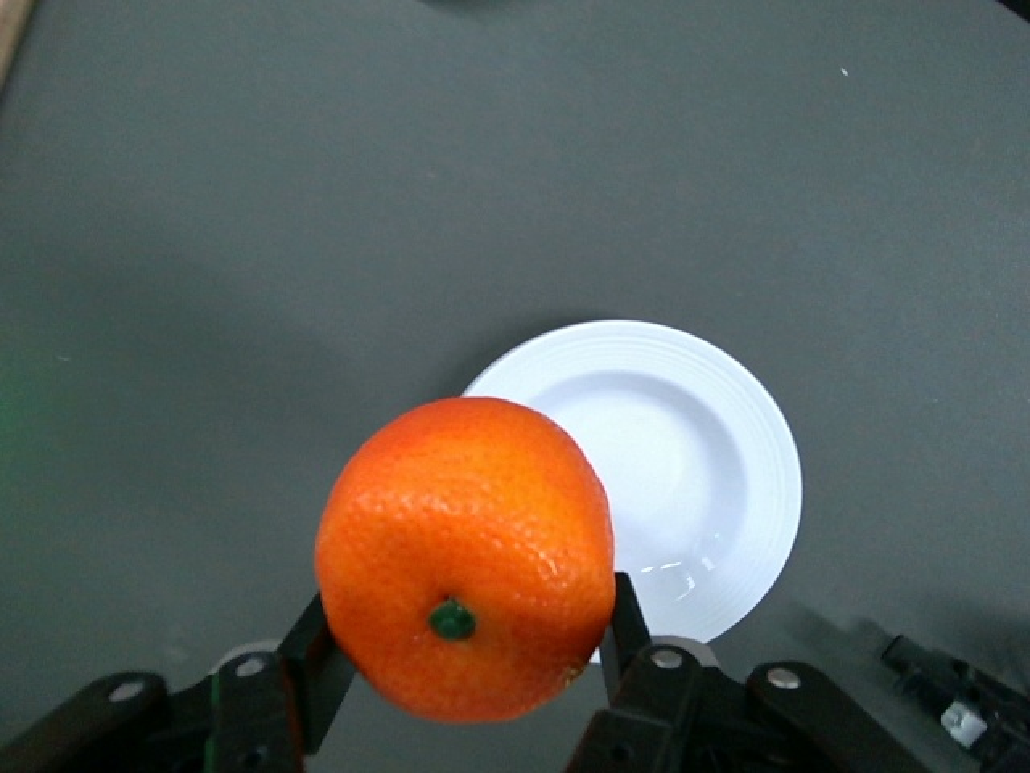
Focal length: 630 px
Q1. Is the orange at <467, 551> small enough across to fit a 0.11 m opening?
A1. yes

Q2. Farther one, the orange at <467, 551> or the plate at <684, 438>?
A2. the plate

